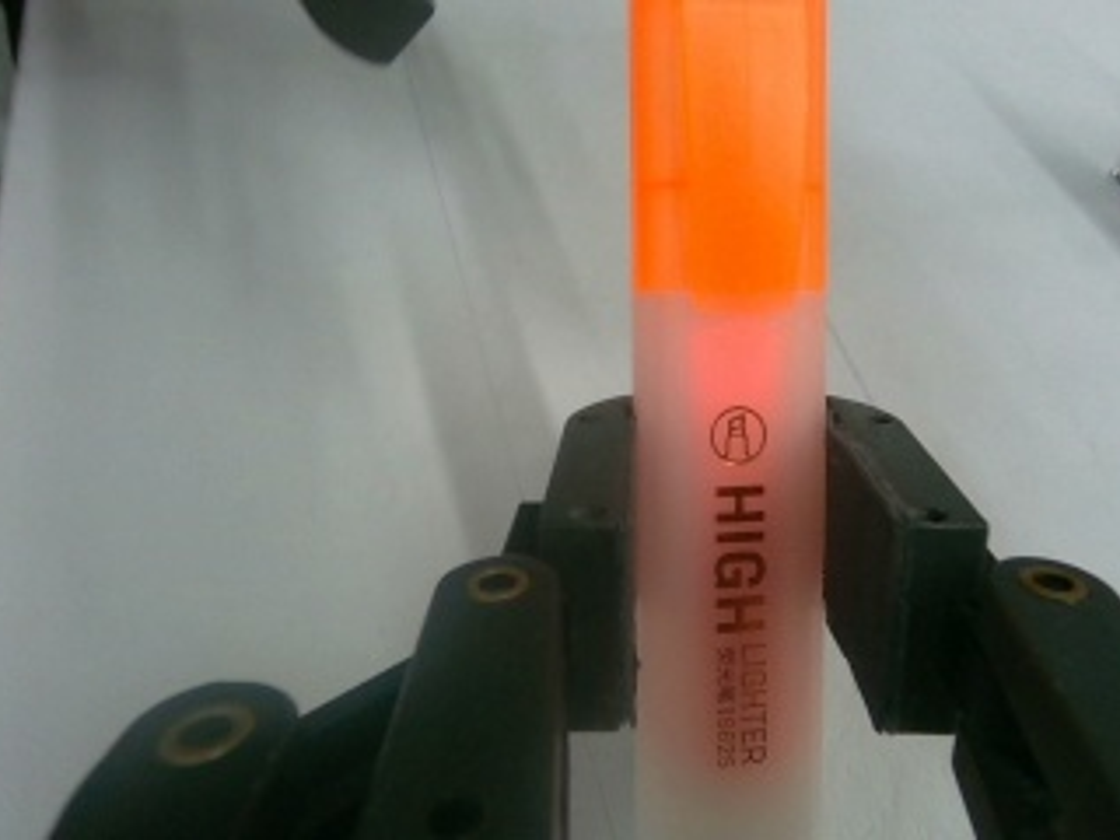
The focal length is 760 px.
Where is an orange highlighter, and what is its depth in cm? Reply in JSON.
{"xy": [726, 54], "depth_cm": 8.4}
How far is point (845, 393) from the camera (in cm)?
19.5
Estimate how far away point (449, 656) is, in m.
0.060
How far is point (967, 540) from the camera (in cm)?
7.3
